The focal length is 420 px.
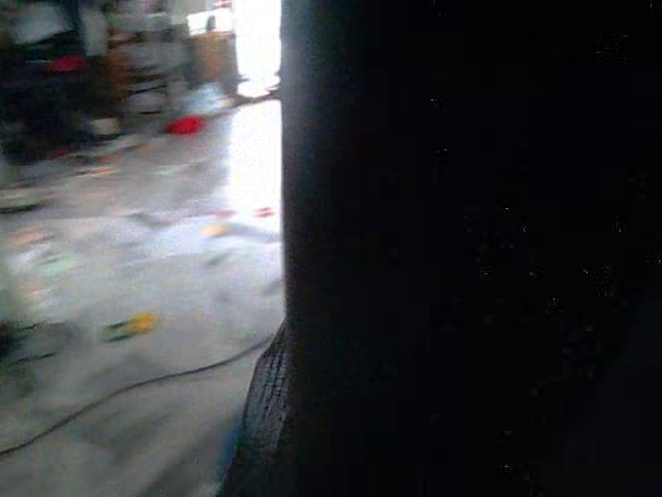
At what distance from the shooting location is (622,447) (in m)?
0.062

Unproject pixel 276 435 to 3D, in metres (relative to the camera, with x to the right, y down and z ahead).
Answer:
(-0.008, 0.029, 0.064)

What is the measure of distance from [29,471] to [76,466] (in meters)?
0.085

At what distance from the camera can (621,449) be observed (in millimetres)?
62

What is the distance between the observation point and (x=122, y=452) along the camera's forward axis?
0.852 metres

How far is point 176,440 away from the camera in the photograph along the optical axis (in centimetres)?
87.6

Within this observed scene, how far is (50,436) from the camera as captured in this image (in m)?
0.878

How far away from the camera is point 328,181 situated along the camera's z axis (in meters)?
0.053

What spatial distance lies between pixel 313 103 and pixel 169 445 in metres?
0.982

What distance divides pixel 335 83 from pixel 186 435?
985 mm

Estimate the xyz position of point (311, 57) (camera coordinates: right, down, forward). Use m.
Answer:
(-0.002, -0.021, 0.048)

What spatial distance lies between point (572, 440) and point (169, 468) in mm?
942

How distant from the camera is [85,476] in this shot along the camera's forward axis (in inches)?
32.09

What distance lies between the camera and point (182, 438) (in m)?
0.878

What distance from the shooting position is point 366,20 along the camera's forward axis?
46 mm

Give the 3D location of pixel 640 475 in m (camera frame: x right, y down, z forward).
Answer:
(0.045, 0.033, 0.061)
